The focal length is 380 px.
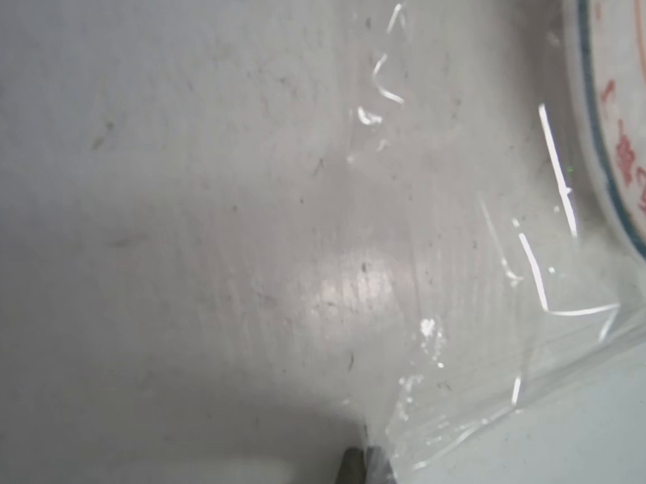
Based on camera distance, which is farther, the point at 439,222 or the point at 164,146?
the point at 439,222

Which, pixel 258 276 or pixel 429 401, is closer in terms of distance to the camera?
pixel 258 276

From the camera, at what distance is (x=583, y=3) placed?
0.286 ft

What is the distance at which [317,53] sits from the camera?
0.232 feet

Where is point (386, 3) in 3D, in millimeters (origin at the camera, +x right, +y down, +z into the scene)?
(13, -44, 73)

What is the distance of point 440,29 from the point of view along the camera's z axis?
7.8 cm

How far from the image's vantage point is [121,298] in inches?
2.76

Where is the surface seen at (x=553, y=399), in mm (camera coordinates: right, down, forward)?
(82, 52, 133)

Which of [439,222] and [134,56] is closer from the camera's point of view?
[134,56]

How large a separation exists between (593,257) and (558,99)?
5.0 centimetres

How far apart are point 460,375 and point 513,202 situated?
0.158 feet

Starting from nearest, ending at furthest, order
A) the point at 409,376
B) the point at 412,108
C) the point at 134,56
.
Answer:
the point at 134,56, the point at 412,108, the point at 409,376

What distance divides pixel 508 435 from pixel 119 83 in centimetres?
14.6

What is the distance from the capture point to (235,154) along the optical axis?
2.77 inches

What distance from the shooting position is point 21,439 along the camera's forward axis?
0.070m

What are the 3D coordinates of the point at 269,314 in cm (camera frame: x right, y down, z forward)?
(-1.1, 1.5, 8.3)

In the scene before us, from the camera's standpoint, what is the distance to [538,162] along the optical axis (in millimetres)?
96

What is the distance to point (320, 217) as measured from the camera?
0.080 m

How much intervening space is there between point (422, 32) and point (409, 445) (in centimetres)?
10.1

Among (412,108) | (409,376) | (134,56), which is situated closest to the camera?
(134,56)

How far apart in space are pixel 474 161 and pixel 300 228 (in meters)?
0.045

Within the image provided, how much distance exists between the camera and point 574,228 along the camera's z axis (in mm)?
108

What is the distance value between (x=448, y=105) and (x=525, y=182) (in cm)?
3.1
